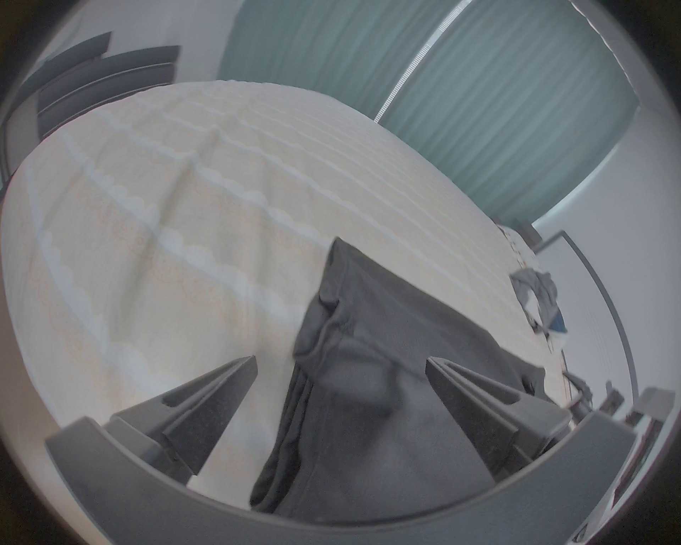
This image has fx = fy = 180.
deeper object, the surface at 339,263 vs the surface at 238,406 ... the surface at 339,263
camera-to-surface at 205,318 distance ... 9.1 centimeters
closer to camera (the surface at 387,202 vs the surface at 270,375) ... the surface at 270,375
